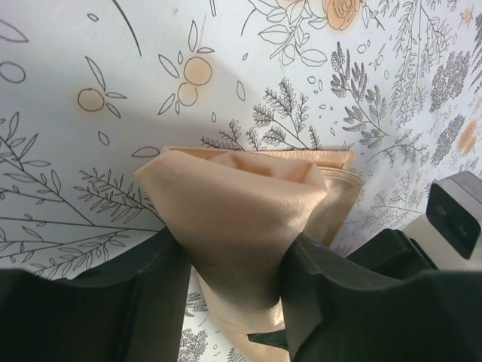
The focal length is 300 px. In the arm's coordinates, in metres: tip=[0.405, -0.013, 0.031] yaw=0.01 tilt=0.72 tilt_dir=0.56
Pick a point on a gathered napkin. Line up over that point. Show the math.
Gathered napkin: pixel (235, 207)
Going straight down, the gripper lands at: (216, 205)
Error right in the picture ≈ -0.021 m, ignoring height (the point only appears right of the landing spot because of the viewpoint)
Error up in the picture ≈ 0.033 m
Picture right, in the arm's axes = (cos(yaw), sin(yaw)) = (cos(0.01), sin(0.01)) = (1.000, 0.010)
Picture up, in the arm's axes = (-sin(yaw), cos(yaw)) = (-0.010, 1.000)
Move = error right × picture right + error up × picture up = -0.021 × (1.000, 0.010) + 0.033 × (-0.010, 1.000) = (-0.021, 0.033) m
New position = tip + move = (0.405, -0.013) + (-0.021, 0.033) = (0.384, 0.020) m
Distance to move = √((-0.021)² + 0.033²) = 0.039 m
Lined up already (within 0.02 m)? 0.039 ≥ 0.02, so no
